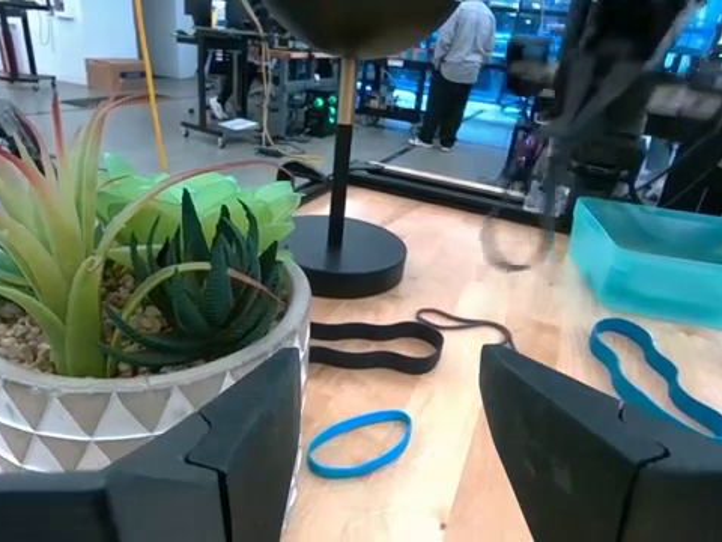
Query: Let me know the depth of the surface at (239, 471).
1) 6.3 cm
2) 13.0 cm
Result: 1) 6.3 cm
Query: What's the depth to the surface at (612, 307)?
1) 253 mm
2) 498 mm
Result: 2) 498 mm
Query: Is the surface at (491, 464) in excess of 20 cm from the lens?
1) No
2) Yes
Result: 2) Yes
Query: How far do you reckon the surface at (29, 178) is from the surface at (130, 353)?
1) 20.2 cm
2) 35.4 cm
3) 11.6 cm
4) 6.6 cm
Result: 4) 6.6 cm
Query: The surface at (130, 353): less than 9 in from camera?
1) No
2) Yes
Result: 2) Yes
